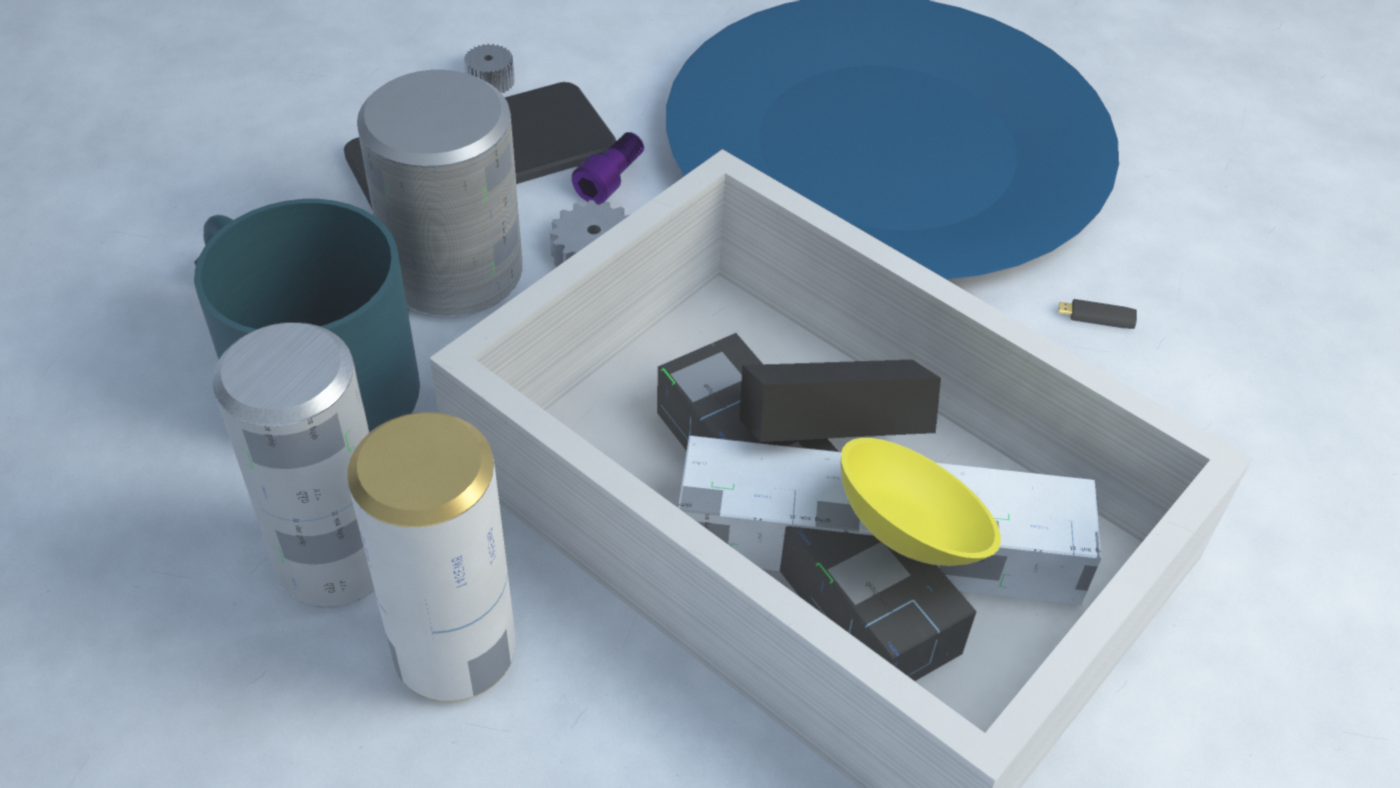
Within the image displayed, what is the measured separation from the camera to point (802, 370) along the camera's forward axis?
0.646 m

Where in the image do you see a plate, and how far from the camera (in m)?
[905, 126], 0.862 m

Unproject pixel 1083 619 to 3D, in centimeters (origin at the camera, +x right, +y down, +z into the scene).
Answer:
(14.9, 8.8, 55.0)

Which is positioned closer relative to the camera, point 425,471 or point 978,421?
point 425,471

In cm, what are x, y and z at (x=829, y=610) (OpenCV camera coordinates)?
(5.6, 9.4, 61.3)

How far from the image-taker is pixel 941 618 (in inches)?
23.24

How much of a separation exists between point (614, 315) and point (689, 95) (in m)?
0.206

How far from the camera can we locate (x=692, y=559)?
0.566 m

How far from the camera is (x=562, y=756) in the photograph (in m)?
0.586

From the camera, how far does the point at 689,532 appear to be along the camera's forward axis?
0.571 m

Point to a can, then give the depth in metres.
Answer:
(445, 188), 0.679 metres

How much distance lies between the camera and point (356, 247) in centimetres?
69.1

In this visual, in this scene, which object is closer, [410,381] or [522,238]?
[410,381]

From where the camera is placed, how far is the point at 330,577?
1.994 feet

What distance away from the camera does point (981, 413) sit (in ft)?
2.263

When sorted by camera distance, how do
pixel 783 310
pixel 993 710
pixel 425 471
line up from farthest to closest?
1. pixel 783 310
2. pixel 993 710
3. pixel 425 471

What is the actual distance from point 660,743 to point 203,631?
8.15 inches

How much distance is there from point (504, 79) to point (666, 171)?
0.406 ft

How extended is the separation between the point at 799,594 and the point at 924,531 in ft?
0.220
